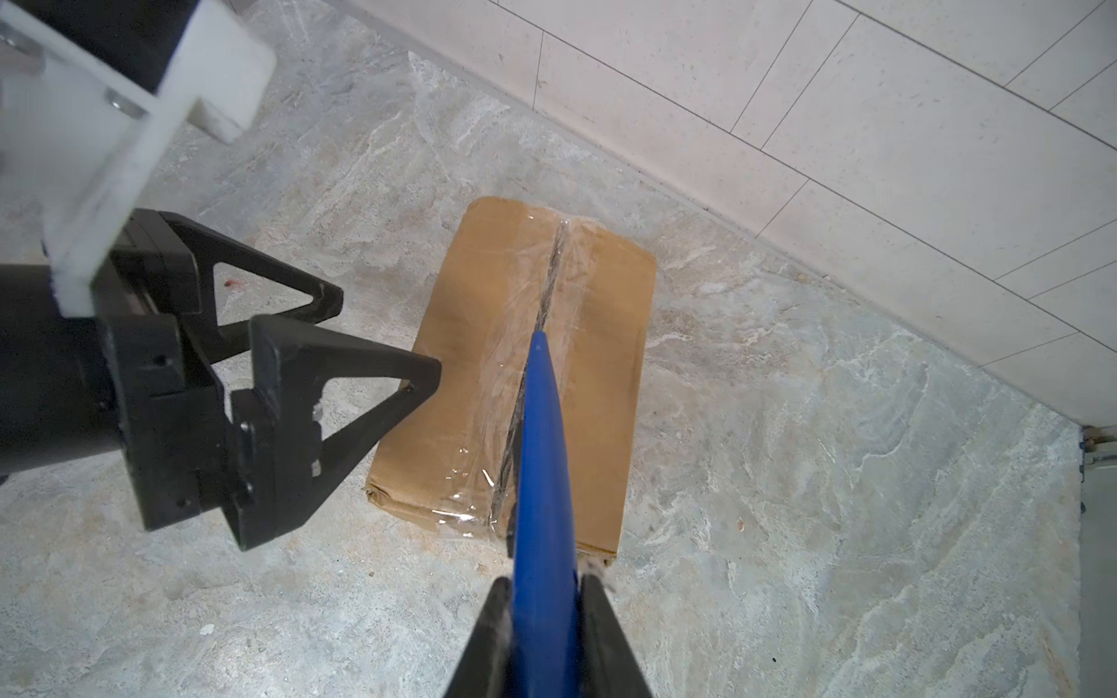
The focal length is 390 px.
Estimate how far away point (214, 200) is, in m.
0.402
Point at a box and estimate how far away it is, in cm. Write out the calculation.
Pixel: (537, 267)
Edges: (488, 537), (541, 207)
Span in pixels = √((541 - 488)² + (537 - 207)²) = 334 px
Actual span ≈ 18.3 cm
Depth = focal length · actual span / span in pixels = 390 · 18.3 / 334 = 21.4 cm
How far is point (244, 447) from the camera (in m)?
0.116
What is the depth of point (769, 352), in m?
0.431
